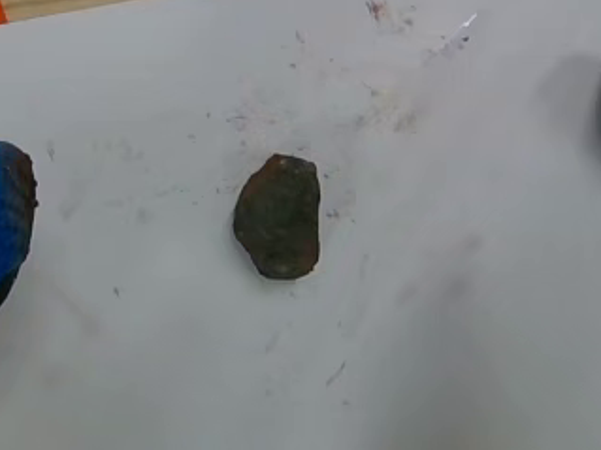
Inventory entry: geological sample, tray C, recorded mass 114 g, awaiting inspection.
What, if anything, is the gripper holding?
Nothing
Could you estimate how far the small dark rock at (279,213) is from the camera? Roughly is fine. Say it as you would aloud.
one hundred sixty-five millimetres
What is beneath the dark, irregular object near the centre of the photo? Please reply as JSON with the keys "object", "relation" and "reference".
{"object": "dark irregular object", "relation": "on", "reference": "smudged white surface"}
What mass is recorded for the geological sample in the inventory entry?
114 g
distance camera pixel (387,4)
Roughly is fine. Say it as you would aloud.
one hundred seventy-seven millimetres
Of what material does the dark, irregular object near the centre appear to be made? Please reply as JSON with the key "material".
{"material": "stone"}
